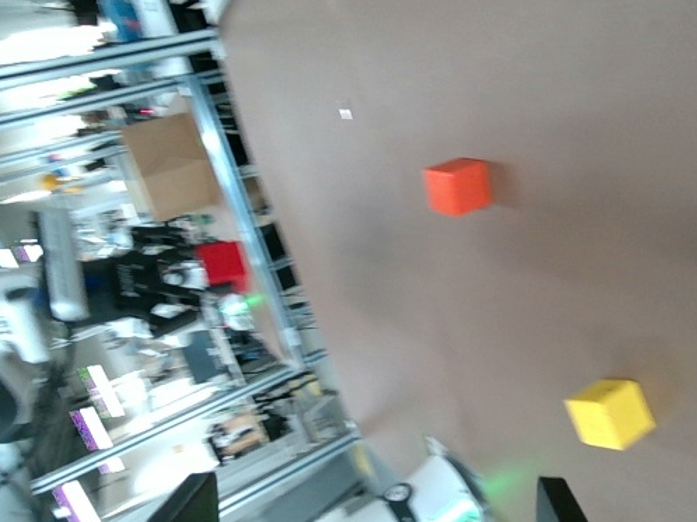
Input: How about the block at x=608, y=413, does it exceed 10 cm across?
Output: No.
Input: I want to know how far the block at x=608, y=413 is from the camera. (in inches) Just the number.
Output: 19.1
